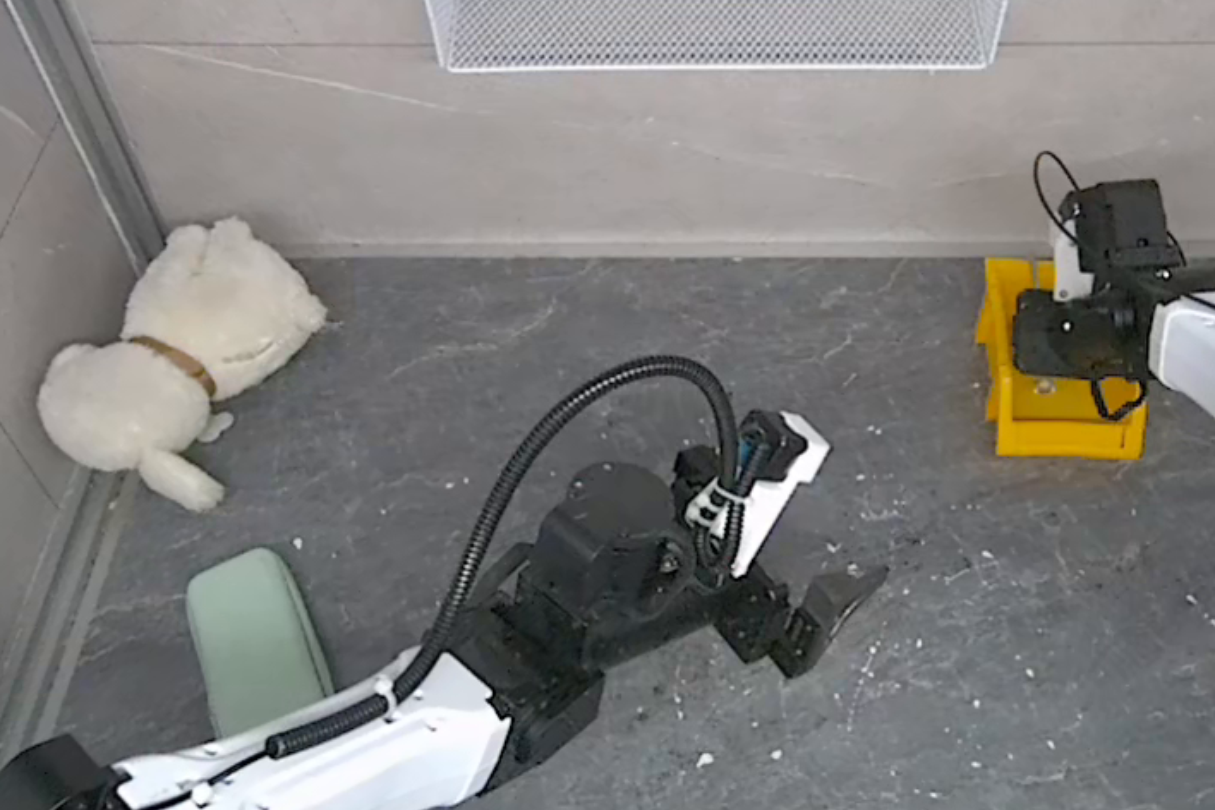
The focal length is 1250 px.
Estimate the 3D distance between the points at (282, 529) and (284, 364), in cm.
15.2
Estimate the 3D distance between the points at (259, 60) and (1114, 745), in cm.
89.8
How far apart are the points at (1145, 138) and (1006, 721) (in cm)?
56.5
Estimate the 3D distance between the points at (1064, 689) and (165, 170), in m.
0.933
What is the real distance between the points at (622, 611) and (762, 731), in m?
0.314
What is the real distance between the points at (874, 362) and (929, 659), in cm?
29.8
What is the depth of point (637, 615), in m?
0.665
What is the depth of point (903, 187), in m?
1.228
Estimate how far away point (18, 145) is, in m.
1.046
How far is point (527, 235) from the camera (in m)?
1.264
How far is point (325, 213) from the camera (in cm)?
125.1
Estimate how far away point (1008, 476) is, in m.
1.066
